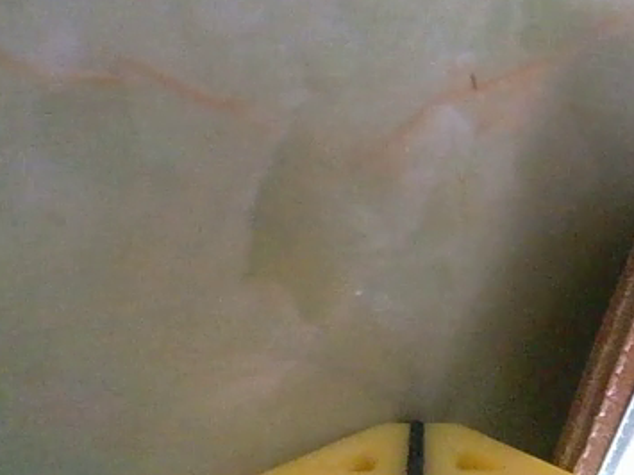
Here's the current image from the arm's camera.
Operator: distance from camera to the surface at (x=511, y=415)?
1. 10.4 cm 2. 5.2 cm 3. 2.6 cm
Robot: 1.
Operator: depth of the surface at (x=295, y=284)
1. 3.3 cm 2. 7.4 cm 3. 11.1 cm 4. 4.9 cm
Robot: 2.
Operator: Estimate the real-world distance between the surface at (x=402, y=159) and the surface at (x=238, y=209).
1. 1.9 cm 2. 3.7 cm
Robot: 1.
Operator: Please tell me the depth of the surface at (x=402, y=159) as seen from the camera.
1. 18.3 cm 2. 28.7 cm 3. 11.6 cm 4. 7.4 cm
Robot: 4.
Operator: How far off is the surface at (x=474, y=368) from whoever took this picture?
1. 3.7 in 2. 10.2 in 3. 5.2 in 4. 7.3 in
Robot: 1.
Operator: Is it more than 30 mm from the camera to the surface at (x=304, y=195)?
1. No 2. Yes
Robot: 2.
